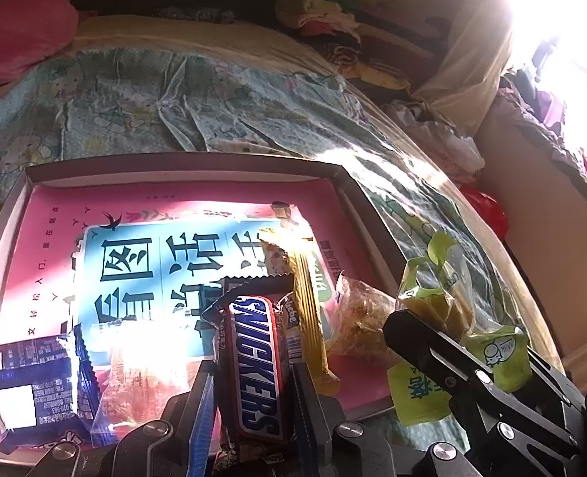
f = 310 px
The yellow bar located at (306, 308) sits 0.174 m from the camera.
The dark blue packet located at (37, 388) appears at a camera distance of 0.098 m.
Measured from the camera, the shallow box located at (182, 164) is 0.257 m away.
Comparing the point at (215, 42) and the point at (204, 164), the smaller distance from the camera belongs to the point at (204, 164).
